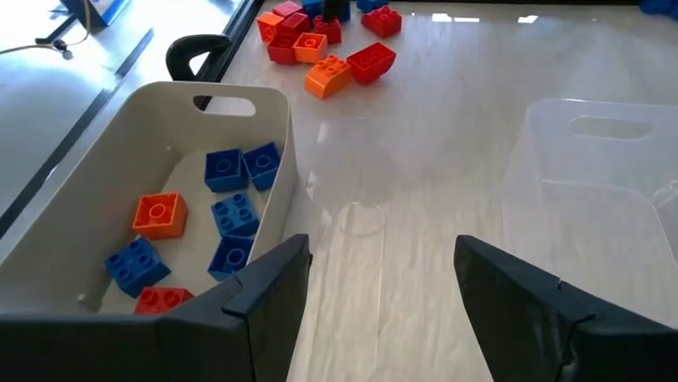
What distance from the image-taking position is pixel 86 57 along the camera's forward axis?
6.683 feet

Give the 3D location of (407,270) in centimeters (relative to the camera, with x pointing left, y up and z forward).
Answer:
(-5.1, -5.9, 26.7)

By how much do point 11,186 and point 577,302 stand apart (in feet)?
6.722

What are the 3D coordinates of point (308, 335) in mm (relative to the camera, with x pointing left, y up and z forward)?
(24, -101, 244)

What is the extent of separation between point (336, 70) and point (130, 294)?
287mm

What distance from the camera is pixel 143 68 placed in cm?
194.0

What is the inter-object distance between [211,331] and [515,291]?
6.1cm

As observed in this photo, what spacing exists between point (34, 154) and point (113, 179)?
1.823m

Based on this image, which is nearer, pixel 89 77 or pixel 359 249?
pixel 359 249

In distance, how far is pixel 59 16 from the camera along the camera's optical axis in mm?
2317

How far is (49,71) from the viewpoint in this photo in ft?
6.454

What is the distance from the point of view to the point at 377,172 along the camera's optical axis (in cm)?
32.3

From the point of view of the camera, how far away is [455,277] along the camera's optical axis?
0.262 metres

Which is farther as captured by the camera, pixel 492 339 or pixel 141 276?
pixel 141 276

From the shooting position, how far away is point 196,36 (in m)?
0.404

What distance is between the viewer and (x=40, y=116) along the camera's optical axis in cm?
174.4

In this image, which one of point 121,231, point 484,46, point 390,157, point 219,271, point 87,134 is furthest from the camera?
point 87,134

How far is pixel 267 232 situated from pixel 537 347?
203mm

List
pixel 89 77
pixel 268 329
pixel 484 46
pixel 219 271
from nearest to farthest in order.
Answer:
pixel 268 329 < pixel 219 271 < pixel 484 46 < pixel 89 77

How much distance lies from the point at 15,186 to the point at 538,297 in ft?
6.657

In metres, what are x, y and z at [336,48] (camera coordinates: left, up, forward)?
(0.007, 0.186, 0.436)

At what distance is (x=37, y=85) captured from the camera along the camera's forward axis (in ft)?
6.227

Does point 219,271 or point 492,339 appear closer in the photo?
point 492,339
